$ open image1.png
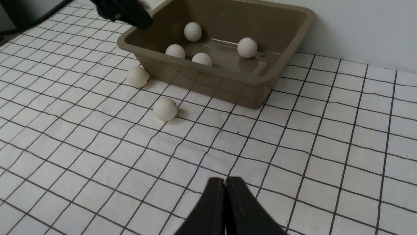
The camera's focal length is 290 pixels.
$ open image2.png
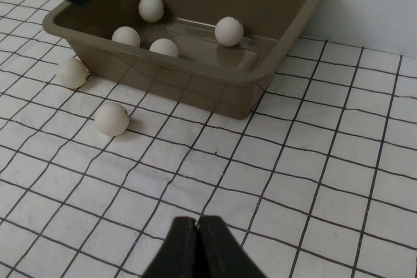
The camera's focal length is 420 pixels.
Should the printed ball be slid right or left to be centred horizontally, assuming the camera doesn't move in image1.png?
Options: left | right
right
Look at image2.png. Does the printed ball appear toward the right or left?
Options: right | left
left
